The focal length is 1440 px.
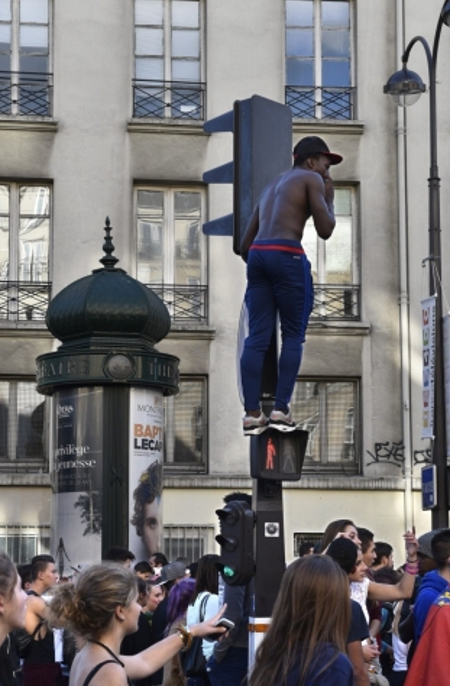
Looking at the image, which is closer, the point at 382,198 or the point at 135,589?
the point at 135,589

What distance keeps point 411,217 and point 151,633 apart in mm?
17108

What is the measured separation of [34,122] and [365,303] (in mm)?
7145

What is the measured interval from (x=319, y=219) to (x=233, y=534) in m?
2.07

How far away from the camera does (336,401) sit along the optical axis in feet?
90.6

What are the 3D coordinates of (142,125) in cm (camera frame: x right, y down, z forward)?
(-157, -413, 2747)

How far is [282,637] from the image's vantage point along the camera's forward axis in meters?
5.21

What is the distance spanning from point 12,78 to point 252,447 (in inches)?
794

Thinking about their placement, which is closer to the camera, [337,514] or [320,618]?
[320,618]

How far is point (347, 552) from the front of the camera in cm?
926

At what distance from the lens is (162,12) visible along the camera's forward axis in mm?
28226

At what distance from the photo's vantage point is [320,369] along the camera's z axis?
27336 mm

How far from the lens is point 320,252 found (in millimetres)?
28056

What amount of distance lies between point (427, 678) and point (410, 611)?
2.53m

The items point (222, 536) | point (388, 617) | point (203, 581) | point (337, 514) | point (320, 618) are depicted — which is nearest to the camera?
point (320, 618)

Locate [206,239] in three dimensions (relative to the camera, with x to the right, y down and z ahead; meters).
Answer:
(-0.36, -1.97, 27.47)

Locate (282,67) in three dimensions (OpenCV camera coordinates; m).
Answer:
(1.12, -5.35, 28.13)

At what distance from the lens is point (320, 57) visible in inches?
1125

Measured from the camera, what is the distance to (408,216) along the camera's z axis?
2783 cm

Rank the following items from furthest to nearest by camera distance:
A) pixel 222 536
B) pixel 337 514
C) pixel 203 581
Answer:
pixel 337 514 > pixel 203 581 > pixel 222 536

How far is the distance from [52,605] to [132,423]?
437 inches

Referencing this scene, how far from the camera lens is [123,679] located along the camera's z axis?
18.5ft

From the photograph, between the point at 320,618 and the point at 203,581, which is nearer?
the point at 320,618
